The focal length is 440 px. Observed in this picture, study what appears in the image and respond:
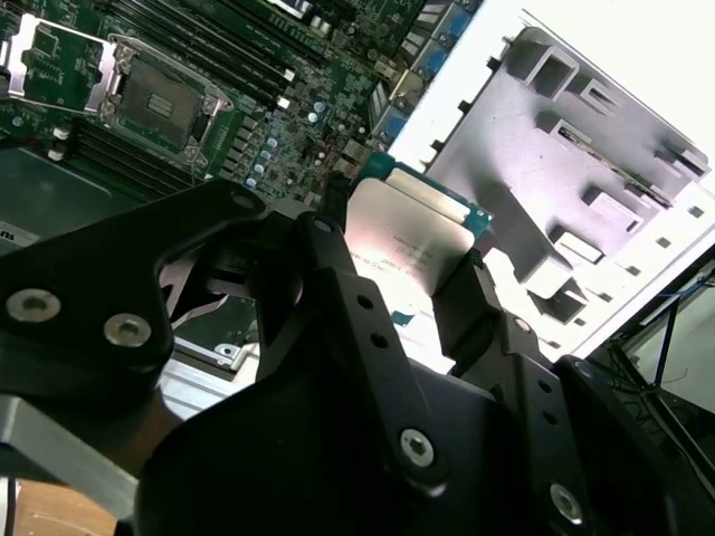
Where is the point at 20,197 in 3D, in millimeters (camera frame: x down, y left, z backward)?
(-52, 256, -333)

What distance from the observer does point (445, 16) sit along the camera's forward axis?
0.766 feet

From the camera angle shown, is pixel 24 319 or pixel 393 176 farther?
pixel 393 176

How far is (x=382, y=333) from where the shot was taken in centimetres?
8.3

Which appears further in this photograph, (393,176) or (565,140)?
(565,140)

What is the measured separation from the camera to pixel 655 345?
1352mm

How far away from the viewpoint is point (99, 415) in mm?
64

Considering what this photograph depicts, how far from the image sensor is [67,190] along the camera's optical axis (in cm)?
37.3

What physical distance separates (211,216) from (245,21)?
0.287m

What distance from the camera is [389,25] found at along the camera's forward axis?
1.077 ft

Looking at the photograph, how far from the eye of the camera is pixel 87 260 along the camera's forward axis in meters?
0.075

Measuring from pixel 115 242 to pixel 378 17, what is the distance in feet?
1.017

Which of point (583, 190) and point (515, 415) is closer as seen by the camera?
point (515, 415)

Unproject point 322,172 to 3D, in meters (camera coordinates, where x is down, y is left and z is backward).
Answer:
(-0.080, 0.029, -0.381)

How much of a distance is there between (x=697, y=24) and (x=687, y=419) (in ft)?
5.897

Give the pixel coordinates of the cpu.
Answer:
[407, 239]

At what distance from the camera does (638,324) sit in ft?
4.408

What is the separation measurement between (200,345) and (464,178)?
0.877 feet
